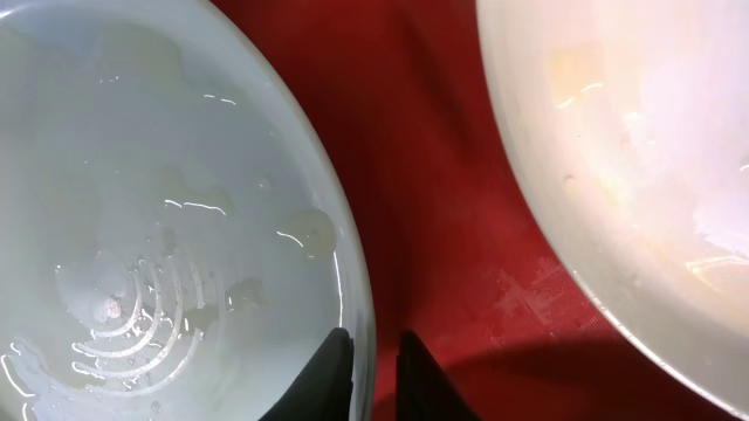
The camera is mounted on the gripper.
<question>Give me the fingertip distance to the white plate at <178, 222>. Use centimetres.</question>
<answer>6.6</answer>
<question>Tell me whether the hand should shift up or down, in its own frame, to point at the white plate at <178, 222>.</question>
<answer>up</answer>
